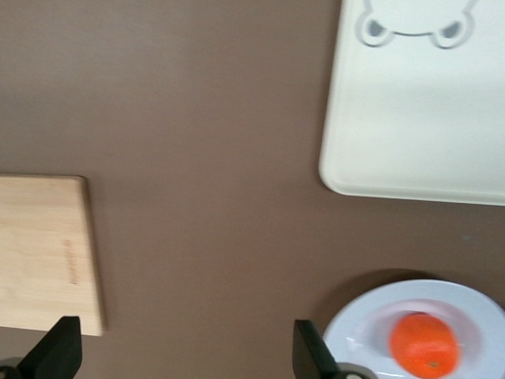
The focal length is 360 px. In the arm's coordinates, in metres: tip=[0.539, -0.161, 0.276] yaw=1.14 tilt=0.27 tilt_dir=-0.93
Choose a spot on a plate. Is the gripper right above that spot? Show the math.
Plate: pixel (357, 334)
Going straight down, the gripper lands at: (232, 180)
Gap right in the image ≈ 0.162 m
Gap up in the image ≈ -0.197 m
Image right, in the arm's axes = (cos(yaw), sin(yaw)) = (cos(1.14), sin(1.14)) = (0.418, 0.909)
Image up, in the arm's axes = (-sin(yaw), cos(yaw)) = (-0.909, 0.418)
Move = gap right × image right + gap up × image up = 0.162 × (0.418, 0.909) + (-0.197) × (-0.909, 0.418) = (0.247, 0.065) m
New position = tip + move = (0.539, -0.161) + (0.247, 0.065) = (0.786, -0.096) m
Length of the move = √(0.247² + 0.065²) = 0.255 m
Lined up (within 0.02 m)? 0.255 ≥ 0.02, so no
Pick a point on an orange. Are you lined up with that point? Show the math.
Orange: pixel (423, 343)
Going straight down, the gripper lands at: (232, 180)
Gap right in the image ≈ 0.229 m
Gap up in the image ≈ -0.181 m
Image right, in the arm's axes = (cos(yaw), sin(yaw)) = (cos(1.14), sin(1.14)) = (0.418, 0.909)
Image up, in the arm's axes = (-sin(yaw), cos(yaw)) = (-0.909, 0.418)
Move = gap right × image right + gap up × image up = 0.229 × (0.418, 0.909) + (-0.181) × (-0.909, 0.418) = (0.260, 0.133) m
New position = tip + move = (0.539, -0.161) + (0.260, 0.133) = (0.799, -0.028) m
Length of the move = √(0.260² + 0.133²) = 0.292 m
Lined up (within 0.02 m)? 0.292 ≥ 0.02, so no
